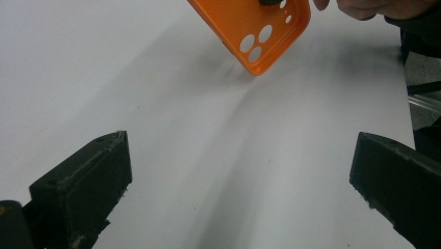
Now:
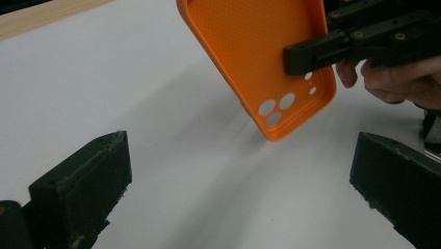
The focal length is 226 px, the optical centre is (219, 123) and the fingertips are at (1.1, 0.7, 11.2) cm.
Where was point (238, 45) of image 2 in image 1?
out of view
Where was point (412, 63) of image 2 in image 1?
out of view
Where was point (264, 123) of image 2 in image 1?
[247, 60]
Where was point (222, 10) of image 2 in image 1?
out of view
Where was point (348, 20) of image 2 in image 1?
out of view
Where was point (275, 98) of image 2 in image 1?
[253, 32]
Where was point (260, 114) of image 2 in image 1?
[242, 51]
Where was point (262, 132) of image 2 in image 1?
[246, 68]
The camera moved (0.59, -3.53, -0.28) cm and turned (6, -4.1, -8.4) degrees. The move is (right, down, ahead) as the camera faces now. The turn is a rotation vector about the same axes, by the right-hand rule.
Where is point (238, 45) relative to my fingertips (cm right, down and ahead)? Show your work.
Same point in image 1: out of view, so can't triangulate
Estimated depth ~ 13.7 cm
Right of the camera = (x - centre x) * depth / focal length = (238 - 219) * 13.7 / 226 = 1.2 cm
Down from the camera = (y - centre y) * depth / focal length = (45 - 123) * 13.7 / 226 = -4.7 cm
From the fingertips = (right, down, depth) - fingertips = (1.2, -4.7, 13.7) - (1.1, 0.7, 11.2) = (0.1, -5.4, 2.5) cm
Would the fingertips close on that exact spot? no
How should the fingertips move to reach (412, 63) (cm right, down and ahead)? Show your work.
Same point in image 1: out of view, so can't triangulate
Estimated depth ~ 14.3 cm
Right of the camera ~ 12.4 cm
Down from the camera ~ -3.9 cm
From the fingertips = (right, down, depth) - fingertips = (12.4, -3.9, 14.3) - (1.1, 0.7, 11.2) = (11.3, -4.6, 3.1) cm
Would the fingertips close on that exact spot? no
